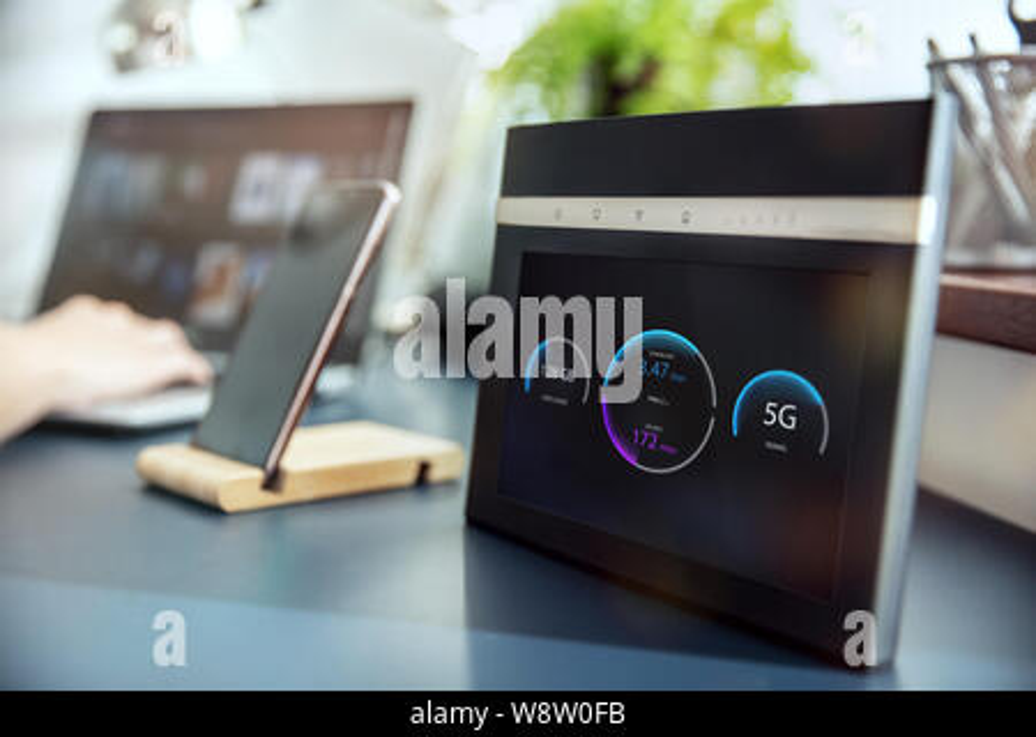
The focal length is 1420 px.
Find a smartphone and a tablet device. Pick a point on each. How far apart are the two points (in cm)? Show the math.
Smartphone: pixel (295, 323), depth ≈ 61.1 cm
Tablet device: pixel (726, 353), depth ≈ 49.4 cm
Offset in the image plane ≈ 16.9 cm
Depth offset = 61.1 - 49.4 = 11.7 cm
Total distance = √(offset in the image plane² + depth offset²) = √(16.9² + 11.7²) = 20.6 cm
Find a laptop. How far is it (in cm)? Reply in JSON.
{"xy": [206, 222], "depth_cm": 90.8}
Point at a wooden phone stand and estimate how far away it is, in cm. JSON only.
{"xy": [307, 466], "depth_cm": 60.2}
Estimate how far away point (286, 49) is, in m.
1.113
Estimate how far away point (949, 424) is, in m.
0.655
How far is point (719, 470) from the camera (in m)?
0.491
